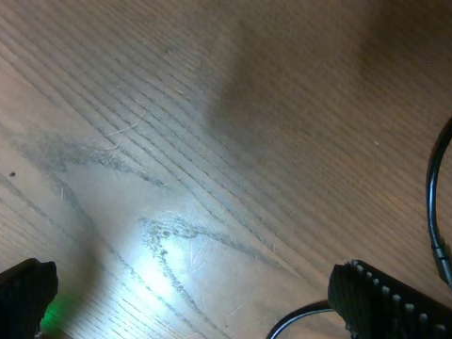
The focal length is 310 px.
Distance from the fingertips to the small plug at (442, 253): 18.2 cm.
